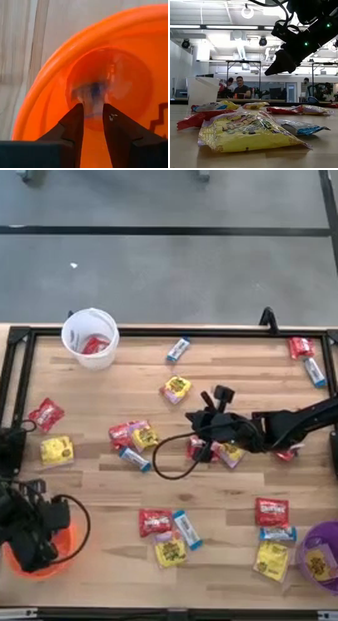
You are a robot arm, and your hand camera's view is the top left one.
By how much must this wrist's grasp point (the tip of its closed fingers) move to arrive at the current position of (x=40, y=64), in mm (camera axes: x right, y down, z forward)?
(-59, -43, 66)

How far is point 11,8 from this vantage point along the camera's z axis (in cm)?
15.8

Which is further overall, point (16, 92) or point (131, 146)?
point (16, 92)

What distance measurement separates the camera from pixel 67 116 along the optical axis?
8.0cm

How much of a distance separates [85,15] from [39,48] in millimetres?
63

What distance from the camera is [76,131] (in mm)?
65

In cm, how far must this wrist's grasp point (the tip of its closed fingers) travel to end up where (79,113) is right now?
2.4

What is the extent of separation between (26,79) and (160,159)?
0.17 m

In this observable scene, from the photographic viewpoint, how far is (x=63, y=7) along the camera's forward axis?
0.16m

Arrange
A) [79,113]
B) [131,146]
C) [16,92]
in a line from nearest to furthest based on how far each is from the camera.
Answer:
1. [131,146]
2. [79,113]
3. [16,92]

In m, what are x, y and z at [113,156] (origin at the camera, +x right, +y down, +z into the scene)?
(0.016, 0.039, 0.082)

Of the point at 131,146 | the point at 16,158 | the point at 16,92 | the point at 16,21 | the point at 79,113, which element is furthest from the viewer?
the point at 16,92

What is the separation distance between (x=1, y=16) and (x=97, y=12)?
0.340 ft

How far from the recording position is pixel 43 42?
17.0 centimetres

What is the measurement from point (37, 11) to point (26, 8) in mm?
12

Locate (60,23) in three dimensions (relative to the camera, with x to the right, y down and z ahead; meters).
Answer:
(-0.027, -0.067, 0.166)

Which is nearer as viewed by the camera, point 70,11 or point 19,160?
point 19,160

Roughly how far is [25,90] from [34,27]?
7.4cm

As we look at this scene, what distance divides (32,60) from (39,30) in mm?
35

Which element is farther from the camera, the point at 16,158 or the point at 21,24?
the point at 21,24

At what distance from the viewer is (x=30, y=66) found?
0.17 meters

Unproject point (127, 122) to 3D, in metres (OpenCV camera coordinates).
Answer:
(0.021, 0.019, 0.075)

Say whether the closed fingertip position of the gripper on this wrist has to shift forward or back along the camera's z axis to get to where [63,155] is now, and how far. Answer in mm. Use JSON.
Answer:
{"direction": "back", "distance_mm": 74}

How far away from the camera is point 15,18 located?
161 millimetres

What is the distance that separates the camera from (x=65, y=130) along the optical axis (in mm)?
65

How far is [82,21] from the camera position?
16.7 centimetres
